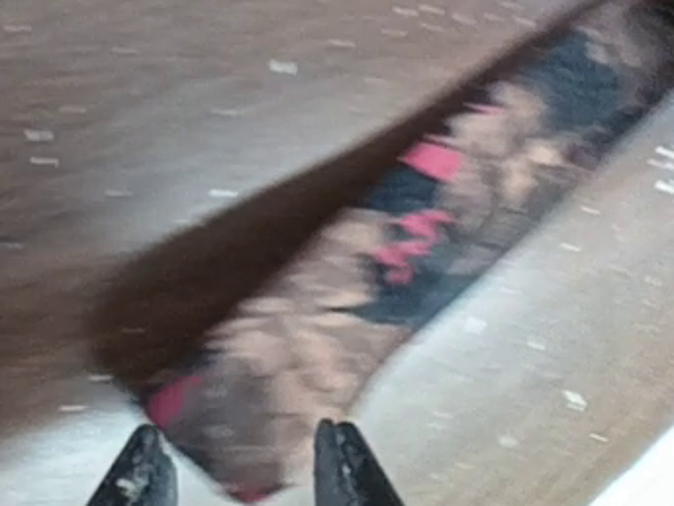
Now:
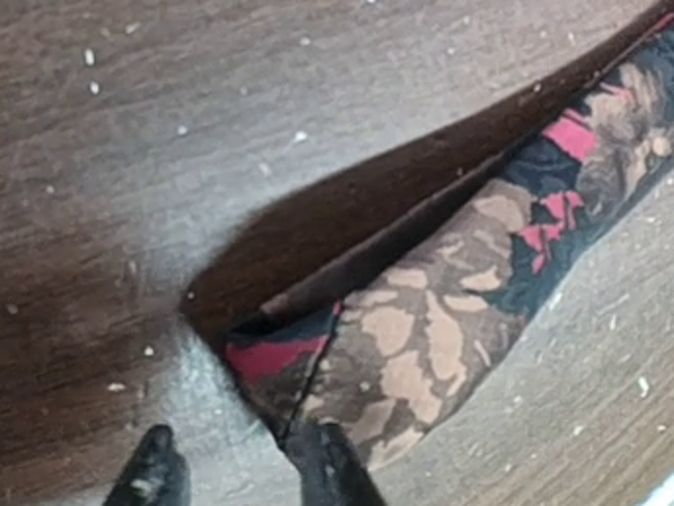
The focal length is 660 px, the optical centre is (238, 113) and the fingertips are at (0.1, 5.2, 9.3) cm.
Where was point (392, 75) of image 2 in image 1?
[304, 136]
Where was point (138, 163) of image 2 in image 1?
[82, 222]
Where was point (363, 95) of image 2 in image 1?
[277, 155]
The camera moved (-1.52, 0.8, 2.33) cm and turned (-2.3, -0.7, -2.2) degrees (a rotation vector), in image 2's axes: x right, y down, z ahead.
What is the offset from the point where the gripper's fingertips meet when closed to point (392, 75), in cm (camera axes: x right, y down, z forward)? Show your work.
In image 1: (304, 136)
Lens distortion: small
Without the rotation = (304, 136) rotated by (2.3, 0.7, 2.2) degrees = (312, 112)
Parallax in x = 312 - 392 = -80 px
Pixels from centre = 312 - 238 = 74 px
Depth = (focal length · move right - pixels from centre · move ahead) / parallax = (660 · (-1.52) - 74 · 2.33) / (-80) = (-1003.2 - 172.42) / (-80) = -1175.62 / (-80) = 14.7 cm
Right of the camera = (x - centre x) · depth / focal length = (392 - 238) · 14.7 / 660 = 3.4 cm
Down from the camera = (y - centre y) · depth / focal length = (75 - 113) · 14.7 / 660 = -0.8 cm
Offset = (right, down, depth) - fingertips = (3.4, -0.8, 14.7) - (0.1, 5.2, 9.3) = (3.3, -6.0, 5.4) cm
Between the fingers? no
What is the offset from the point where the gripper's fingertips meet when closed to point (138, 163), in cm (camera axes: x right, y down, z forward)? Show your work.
In image 1: (82, 222)
Lens distortion: small
Without the rotation = (82, 222) rotated by (2.3, 0.7, 2.2) degrees = (88, 189)
Parallax in x = 88 - 138 = -50 px
Pixels from centre = 88 - 238 = -150 px
Depth = (focal length · move right - pixels from centre · move ahead) / parallax = (660 · (-1.52) - (-150) · 2.33) / (-50) = (-1003.2 - (-349.5)) / (-50) = -653.7 / (-50) = 13.1 cm
Right of the camera = (x - centre x) · depth / focal length = (138 - 238) · 13.1 / 660 = -2.0 cm
Down from the camera = (y - centre y) · depth / focal length = (163 - 113) · 13.1 / 660 = 1.0 cm
Offset = (right, down, depth) - fingertips = (-2.0, 1.0, 13.1) - (0.1, 5.2, 9.3) = (-2.1, -4.2, 3.8) cm
Between the fingers? no
